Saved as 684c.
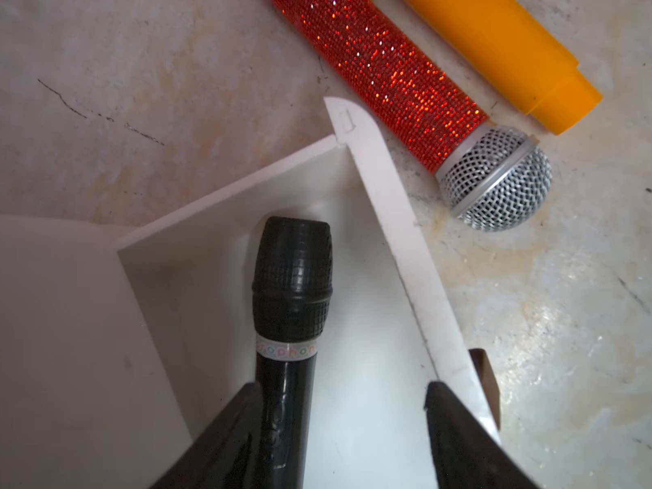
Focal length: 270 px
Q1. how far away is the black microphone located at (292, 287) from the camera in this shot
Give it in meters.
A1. 0.140

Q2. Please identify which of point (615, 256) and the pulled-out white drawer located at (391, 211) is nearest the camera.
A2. pulled-out white drawer located at (391, 211)

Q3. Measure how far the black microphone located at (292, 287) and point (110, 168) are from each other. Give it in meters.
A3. 0.202

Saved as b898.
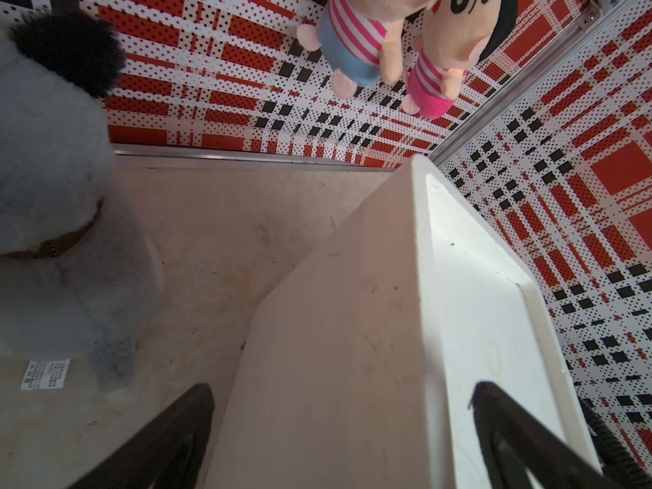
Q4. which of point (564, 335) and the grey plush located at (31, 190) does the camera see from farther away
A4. point (564, 335)

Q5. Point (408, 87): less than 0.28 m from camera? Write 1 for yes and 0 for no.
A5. 0

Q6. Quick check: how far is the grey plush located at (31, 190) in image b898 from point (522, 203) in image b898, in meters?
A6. 0.789

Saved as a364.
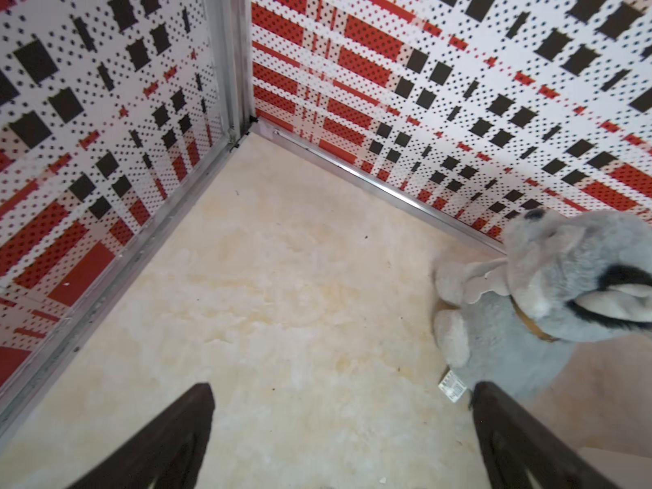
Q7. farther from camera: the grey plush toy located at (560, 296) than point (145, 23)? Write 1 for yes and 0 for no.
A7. 0

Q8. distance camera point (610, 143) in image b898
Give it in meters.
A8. 0.502

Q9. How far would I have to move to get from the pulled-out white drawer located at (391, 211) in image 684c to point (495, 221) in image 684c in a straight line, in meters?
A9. 0.061

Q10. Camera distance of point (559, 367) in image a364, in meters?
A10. 0.268

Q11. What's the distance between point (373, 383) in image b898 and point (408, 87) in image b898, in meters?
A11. 0.424

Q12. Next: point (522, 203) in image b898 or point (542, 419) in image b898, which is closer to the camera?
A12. point (542, 419) in image b898

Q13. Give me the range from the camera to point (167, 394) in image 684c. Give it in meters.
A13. 0.122

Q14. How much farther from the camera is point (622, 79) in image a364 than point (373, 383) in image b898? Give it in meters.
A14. 0.138

